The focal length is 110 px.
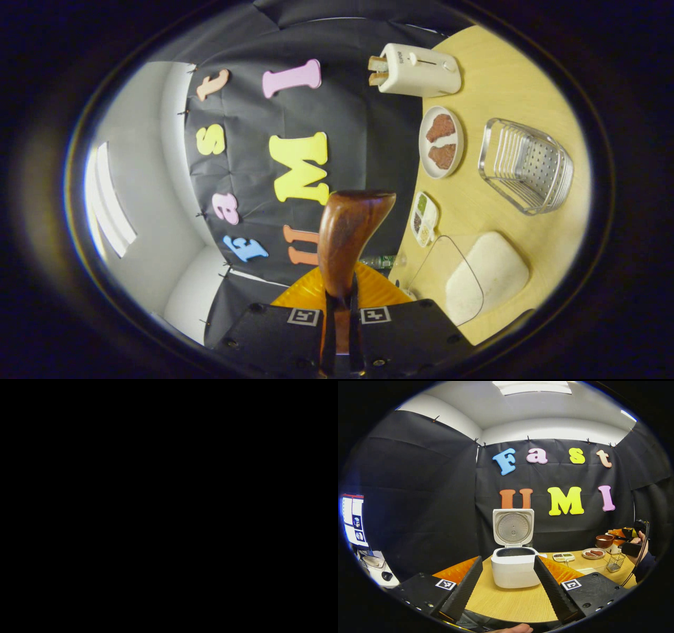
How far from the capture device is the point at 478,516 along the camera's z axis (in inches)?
42.73

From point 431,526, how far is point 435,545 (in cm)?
16.8

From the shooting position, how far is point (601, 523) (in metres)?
0.749

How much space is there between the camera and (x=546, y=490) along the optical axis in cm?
98.2

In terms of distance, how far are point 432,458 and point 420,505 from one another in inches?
16.99

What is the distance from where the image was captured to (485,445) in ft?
3.943

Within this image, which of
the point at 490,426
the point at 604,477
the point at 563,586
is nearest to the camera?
the point at 563,586

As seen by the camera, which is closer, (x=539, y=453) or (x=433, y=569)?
(x=433, y=569)

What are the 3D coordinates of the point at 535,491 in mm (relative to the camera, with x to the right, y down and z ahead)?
(274, -162, 1008)

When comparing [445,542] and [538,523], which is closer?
[445,542]

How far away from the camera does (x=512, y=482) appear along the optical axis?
107.5cm

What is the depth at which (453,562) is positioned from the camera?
2.540 feet

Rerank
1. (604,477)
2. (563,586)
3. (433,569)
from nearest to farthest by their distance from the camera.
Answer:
(563,586)
(433,569)
(604,477)

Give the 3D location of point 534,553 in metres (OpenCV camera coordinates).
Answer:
(0.138, 0.266, 0.502)

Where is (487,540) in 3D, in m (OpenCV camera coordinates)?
(-0.187, 0.375, 1.043)

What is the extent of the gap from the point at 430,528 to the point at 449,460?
2.232 ft

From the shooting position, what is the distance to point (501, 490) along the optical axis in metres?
1.092

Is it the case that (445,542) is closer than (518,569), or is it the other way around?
(518,569)

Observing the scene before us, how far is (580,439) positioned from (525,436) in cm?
73.8

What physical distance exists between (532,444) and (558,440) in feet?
1.049

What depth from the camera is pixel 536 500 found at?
99.6 cm

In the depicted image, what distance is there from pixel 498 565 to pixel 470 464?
1.091 meters

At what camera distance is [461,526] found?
0.919 meters
